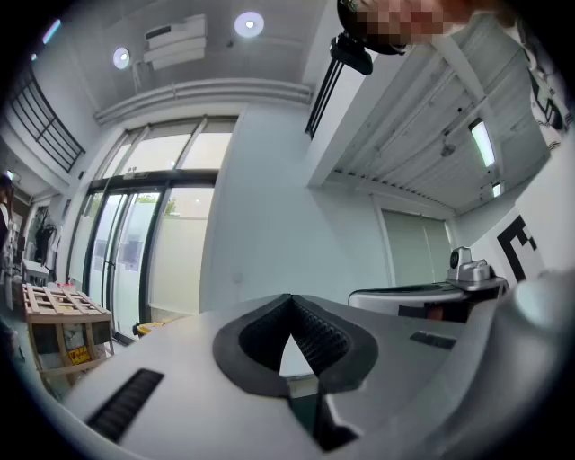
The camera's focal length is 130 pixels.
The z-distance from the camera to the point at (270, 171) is 172.0 centimeters.
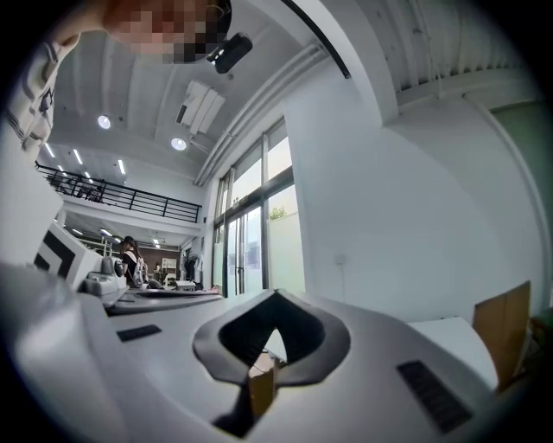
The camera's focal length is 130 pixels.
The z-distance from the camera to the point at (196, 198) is 481.8 centimeters.
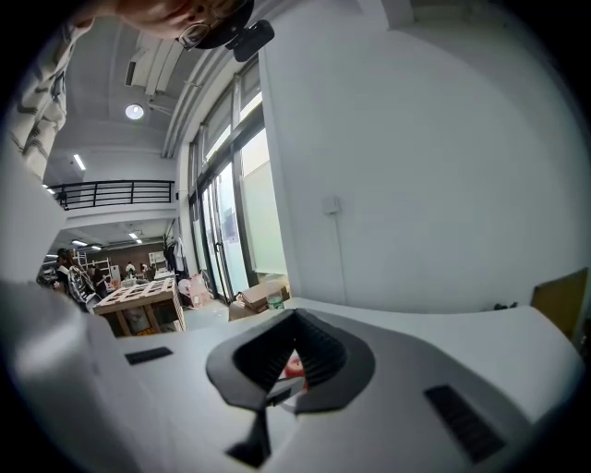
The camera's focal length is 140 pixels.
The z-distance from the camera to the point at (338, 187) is 66.5 centimeters.
